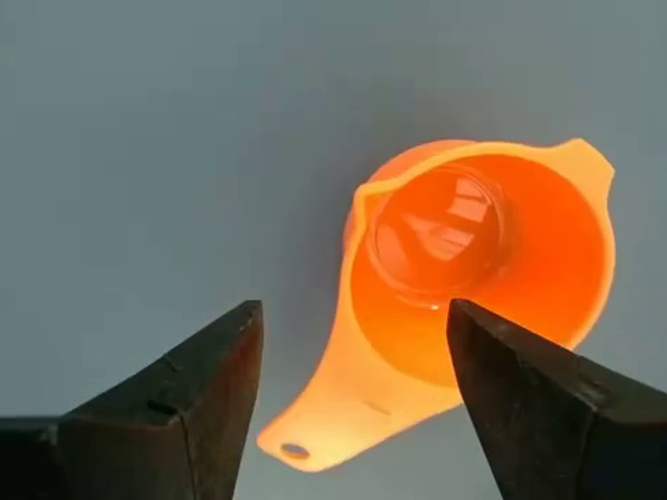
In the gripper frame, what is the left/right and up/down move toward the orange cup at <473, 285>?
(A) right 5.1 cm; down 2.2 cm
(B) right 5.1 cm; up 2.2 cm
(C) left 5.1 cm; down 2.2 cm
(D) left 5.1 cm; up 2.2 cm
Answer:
A
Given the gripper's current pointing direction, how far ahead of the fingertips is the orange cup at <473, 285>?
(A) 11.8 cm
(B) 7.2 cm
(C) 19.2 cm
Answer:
B
